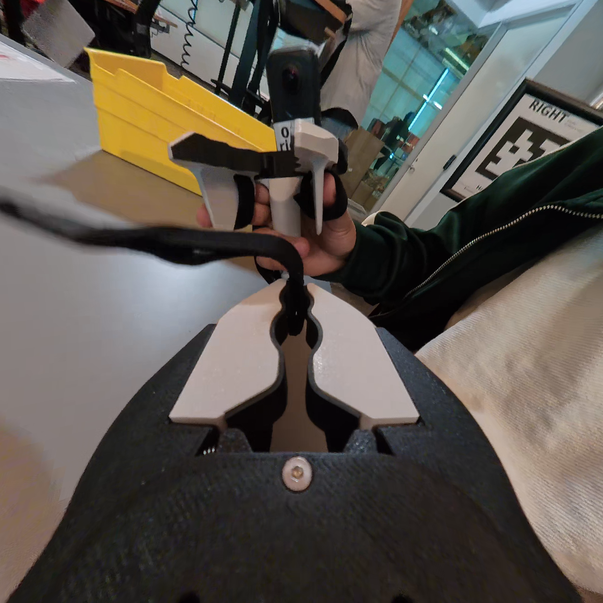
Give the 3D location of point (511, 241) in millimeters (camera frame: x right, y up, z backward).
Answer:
(204, 59, -245)

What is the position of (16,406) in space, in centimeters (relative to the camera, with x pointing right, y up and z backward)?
(-14.5, -5.4, -12.9)

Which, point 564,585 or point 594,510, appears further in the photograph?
point 594,510

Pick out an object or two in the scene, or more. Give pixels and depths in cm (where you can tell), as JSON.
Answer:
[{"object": "black strap", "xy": [195, 236], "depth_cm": 10.0}, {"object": "green sleeve", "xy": [457, 248]}, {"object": "yellow bin", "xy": [156, 107], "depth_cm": 30.4}, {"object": "grey table", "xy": [98, 342], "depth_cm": 16.9}]

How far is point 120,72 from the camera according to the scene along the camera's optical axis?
0.28 m

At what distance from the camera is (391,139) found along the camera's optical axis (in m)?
4.49

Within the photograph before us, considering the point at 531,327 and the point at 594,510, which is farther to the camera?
the point at 531,327

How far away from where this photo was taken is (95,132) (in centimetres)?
36.7

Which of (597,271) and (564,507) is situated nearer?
(564,507)

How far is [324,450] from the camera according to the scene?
19.2cm

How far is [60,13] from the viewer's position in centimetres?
197.1

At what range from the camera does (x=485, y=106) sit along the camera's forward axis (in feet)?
8.55

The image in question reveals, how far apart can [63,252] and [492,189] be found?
446 millimetres

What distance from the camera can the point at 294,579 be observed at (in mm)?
38

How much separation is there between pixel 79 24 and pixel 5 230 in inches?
125.44

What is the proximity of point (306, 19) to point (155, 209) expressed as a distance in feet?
6.63

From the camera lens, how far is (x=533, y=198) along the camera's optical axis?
0.861ft

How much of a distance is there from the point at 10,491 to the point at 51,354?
0.07m
